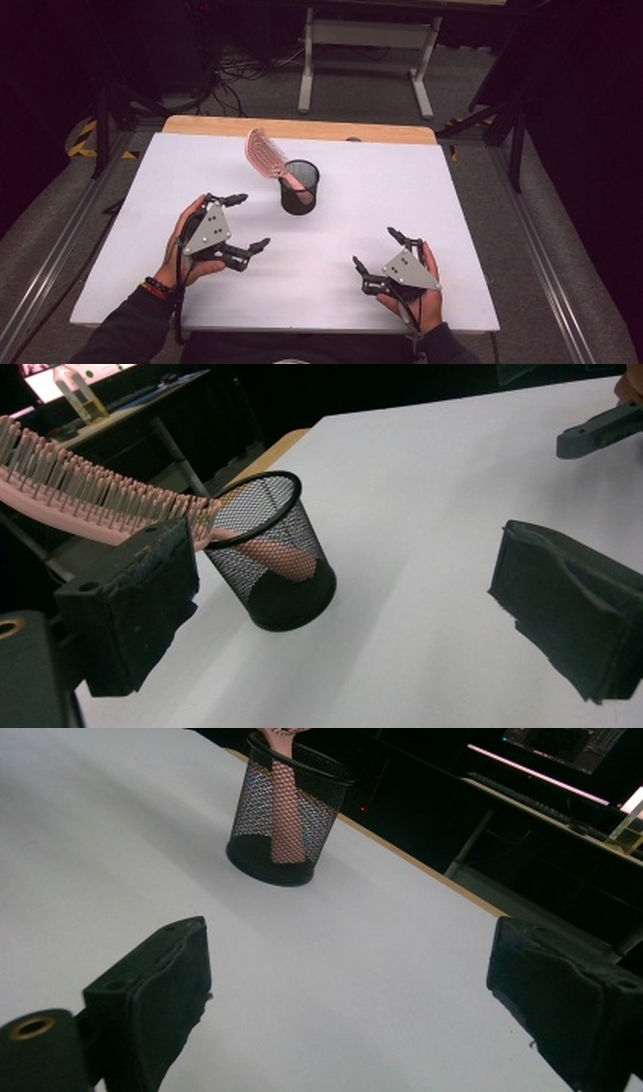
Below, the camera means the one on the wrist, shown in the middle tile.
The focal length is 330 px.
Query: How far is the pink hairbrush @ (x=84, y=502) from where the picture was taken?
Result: ~15.0 cm.
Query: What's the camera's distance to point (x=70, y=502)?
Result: ~14.5 cm.
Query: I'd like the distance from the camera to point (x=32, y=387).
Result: ~123.5 cm.
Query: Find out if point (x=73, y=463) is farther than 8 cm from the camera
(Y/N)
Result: Y.
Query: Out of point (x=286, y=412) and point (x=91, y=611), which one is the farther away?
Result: Point (x=286, y=412).
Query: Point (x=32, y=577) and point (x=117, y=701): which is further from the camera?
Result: Point (x=32, y=577).
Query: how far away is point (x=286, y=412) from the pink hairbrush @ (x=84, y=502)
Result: ~139.4 cm.
